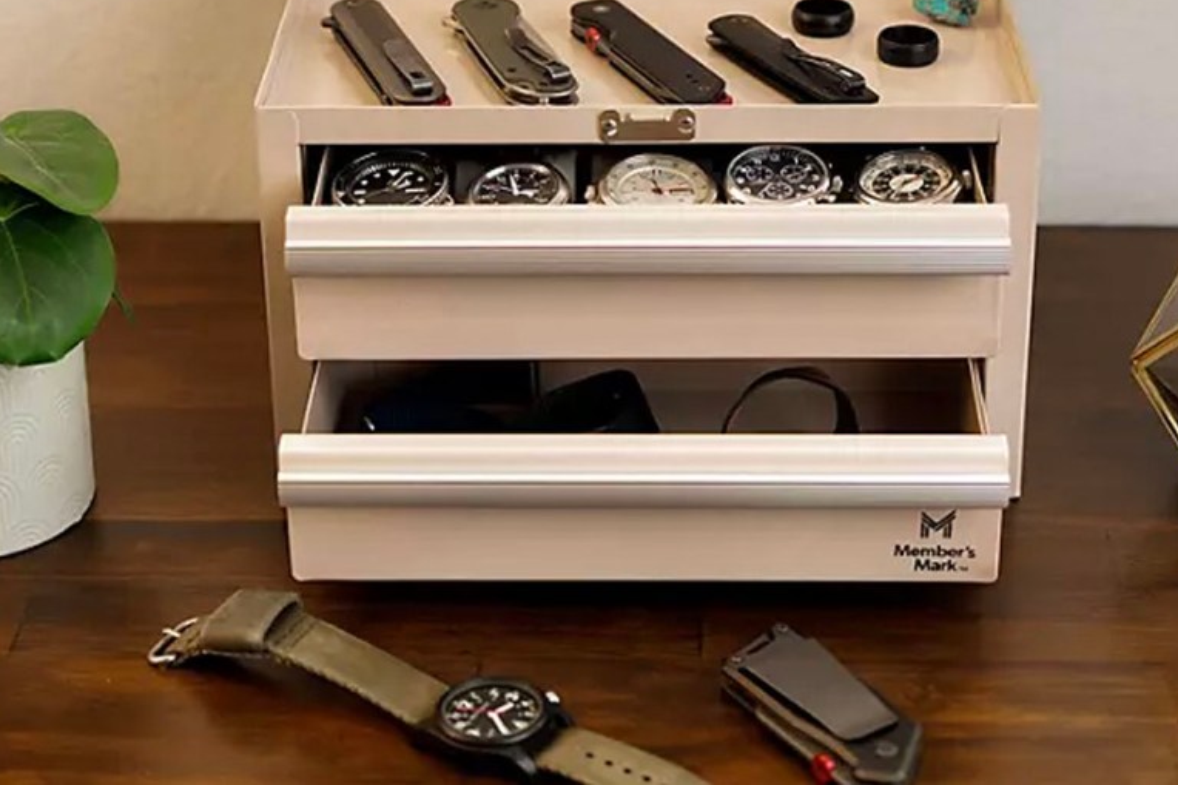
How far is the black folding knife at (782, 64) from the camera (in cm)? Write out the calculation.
Edges: (709, 21), (869, 104)
Physical span across the line of sight ≈ 8.1 cm
Span in pixels = sqrt((869 - 709)^2 + (104 - 21)^2) = 180 px
Focal length ≈ 2200 px
Distance = focal length * physical span / span in pixels = 2200 * 8.1 / 180 = 99.0 cm
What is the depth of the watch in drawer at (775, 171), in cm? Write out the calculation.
Edges: (723, 181), (841, 181)
Physical span across the line of sight ≈ 5.2 cm
Span in pixels = 841 - 723 = 118 px
Distance = focal length * physical span / span in pixels = 2200 * 5.2 / 118 = 96.9 cm
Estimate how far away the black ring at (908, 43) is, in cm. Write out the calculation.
Edges: (876, 46), (940, 46)
Physical span across the line of sight ≈ 2.9 cm
Span in pixels = 940 - 876 = 64 px
Distance = focal length * physical span / span in pixels = 2200 * 2.9 / 64 = 99.7 cm
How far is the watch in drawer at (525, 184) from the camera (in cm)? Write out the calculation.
Edges: (469, 188), (569, 188)
Physical span across the line of sight ≈ 4.4 cm
Span in pixels = 569 - 469 = 100 px
Distance = focal length * physical span / span in pixels = 2200 * 4.4 / 100 = 96.8 cm
